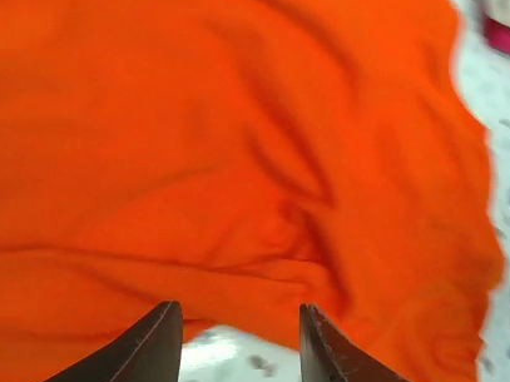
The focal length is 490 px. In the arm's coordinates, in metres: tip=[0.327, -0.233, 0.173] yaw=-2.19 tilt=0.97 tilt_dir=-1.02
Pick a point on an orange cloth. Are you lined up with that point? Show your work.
Orange cloth: pixel (117, 122)
Where the gripper would land if it went straight down: (116, 279)
Error right in the picture: about 0.001 m
Error up in the picture: about 0.092 m
Picture right, in the arm's axes = (cos(yaw), sin(yaw)) = (cos(-2.19), sin(-2.19)) = (-0.580, -0.814)
Picture up, in the arm's axes = (-sin(yaw), cos(yaw)) = (0.814, -0.580)
Move = error right * picture right + error up * picture up = 0.001 * (-0.580, -0.814) + 0.092 * (0.814, -0.580) = (0.074, -0.054) m
Target = tip + move = (0.327, -0.233) + (0.074, -0.054) = (0.401, -0.287) m
Distance to move = sqrt(0.074^2 + (-0.054)^2) = 0.092 m
Lined up (within 0.02 m)? 0.092 >= 0.02, so no
